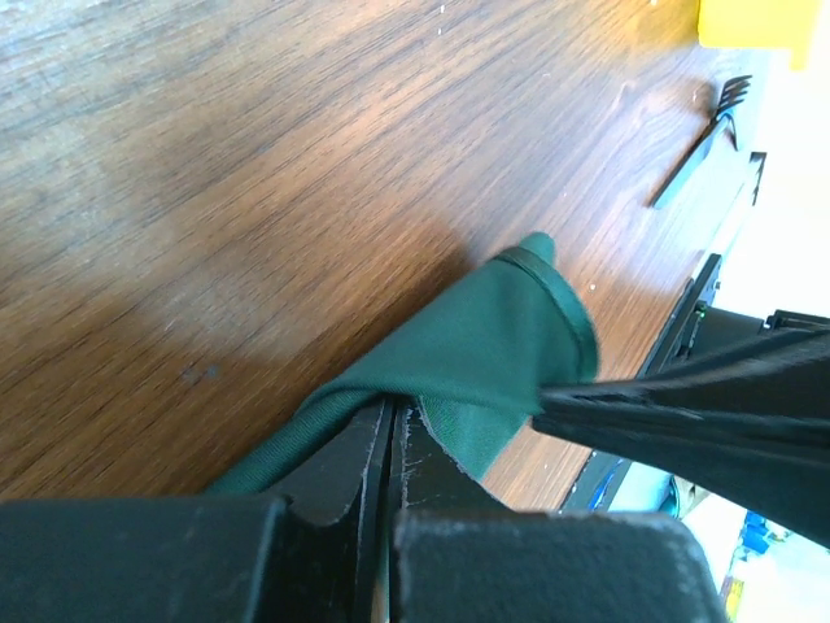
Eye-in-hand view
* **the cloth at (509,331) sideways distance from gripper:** 3.3cm right.
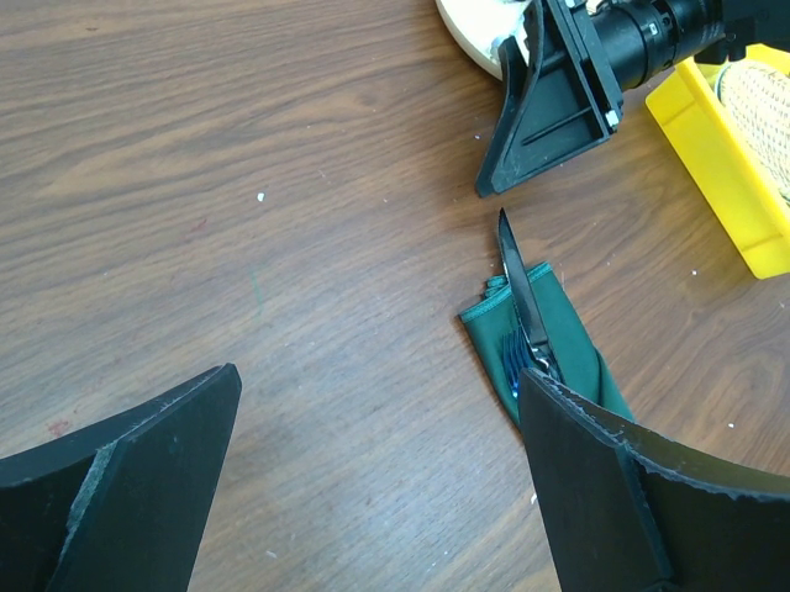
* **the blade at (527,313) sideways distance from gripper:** 10.0cm right.
